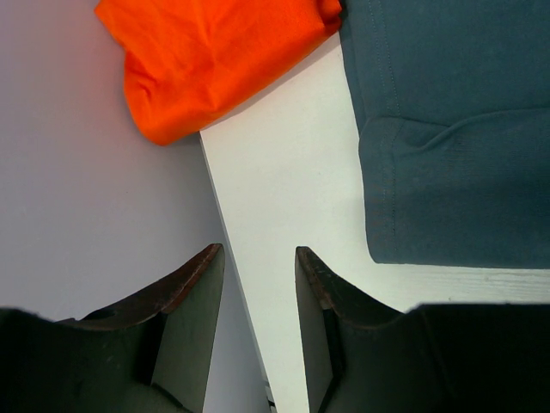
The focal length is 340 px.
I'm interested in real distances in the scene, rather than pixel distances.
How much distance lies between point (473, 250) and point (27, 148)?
372 millimetres

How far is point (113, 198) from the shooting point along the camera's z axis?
35.6cm

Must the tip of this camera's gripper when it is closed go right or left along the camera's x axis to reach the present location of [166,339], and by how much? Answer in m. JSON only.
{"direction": "left", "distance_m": 0.017}

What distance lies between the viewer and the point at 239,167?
0.332 meters

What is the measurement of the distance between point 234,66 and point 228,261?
23.3 cm

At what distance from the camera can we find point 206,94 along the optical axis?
0.287 meters

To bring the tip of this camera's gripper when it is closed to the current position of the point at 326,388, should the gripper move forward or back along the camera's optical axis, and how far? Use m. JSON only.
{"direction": "back", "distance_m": 0.083}

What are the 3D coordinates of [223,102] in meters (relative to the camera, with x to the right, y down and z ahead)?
(-0.041, -0.092, 0.283)

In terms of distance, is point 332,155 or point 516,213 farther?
point 332,155

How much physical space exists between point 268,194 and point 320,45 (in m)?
0.133

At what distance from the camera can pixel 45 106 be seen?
31.9 cm

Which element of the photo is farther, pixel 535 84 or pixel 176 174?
pixel 176 174

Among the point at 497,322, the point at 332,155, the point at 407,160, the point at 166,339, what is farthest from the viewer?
the point at 332,155

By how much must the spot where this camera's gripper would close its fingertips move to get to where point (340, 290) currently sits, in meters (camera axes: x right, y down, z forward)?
(0.024, 0.004, -0.059)

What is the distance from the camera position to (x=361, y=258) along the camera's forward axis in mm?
261

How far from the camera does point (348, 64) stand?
0.225 m

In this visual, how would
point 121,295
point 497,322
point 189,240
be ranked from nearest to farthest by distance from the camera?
point 497,322
point 121,295
point 189,240

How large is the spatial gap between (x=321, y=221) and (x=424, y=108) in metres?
0.117

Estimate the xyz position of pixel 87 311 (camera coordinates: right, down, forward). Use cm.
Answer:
(-18.3, 9.8, 33.0)

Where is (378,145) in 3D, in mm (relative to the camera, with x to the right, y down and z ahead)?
(72, -44, 225)

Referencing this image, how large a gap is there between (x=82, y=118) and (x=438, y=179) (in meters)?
0.334

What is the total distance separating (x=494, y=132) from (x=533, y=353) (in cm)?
18.3

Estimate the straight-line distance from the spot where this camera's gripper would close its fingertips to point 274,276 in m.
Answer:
0.196

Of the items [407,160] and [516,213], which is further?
[407,160]

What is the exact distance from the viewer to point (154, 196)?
0.386 m

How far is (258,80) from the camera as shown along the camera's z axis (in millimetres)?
255

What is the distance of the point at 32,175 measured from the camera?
307mm
